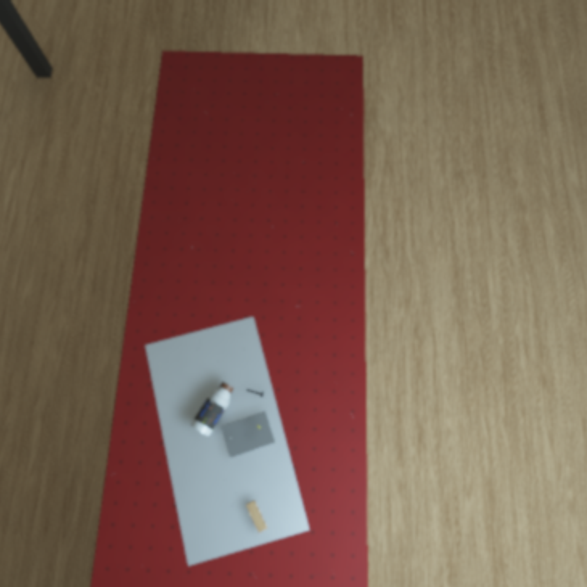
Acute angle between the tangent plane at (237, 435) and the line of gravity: 89°
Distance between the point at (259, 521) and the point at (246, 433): 7.0 inches
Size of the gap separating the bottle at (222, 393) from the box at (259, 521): 6.2 inches
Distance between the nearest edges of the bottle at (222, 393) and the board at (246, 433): 0.5 inches
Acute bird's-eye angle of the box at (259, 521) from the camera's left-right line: 62°
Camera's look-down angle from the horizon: 72°
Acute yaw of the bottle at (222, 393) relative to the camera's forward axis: 31°
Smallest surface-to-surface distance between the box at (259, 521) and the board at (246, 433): 3.8 inches
